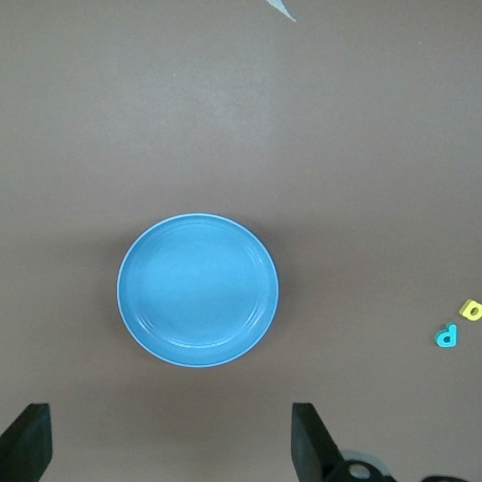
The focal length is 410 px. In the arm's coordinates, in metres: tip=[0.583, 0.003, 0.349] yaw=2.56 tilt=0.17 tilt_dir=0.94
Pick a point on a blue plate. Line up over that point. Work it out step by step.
Blue plate: pixel (198, 289)
Spot straight below the gripper: (191, 236)
Offset right in the image ≈ 0.007 m
Offset up in the image ≈ -0.069 m
Image right, in the arm's axes = (cos(yaw), sin(yaw)) = (cos(2.56), sin(2.56)) = (-0.836, 0.549)
Image up, in the arm's axes = (-sin(yaw), cos(yaw)) = (-0.549, -0.836)
Move = offset right · image right + offset up · image up = 0.007 · (-0.836, 0.549) + (-0.069) · (-0.549, -0.836) = (0.032, 0.062) m
Target = tip + move = (0.583, 0.003) + (0.032, 0.062) = (0.615, 0.065) m
Distance to move = √(0.032² + 0.062²) = 0.070 m
Already lined up (within 0.02 m)? 0.070 ≥ 0.02, so no
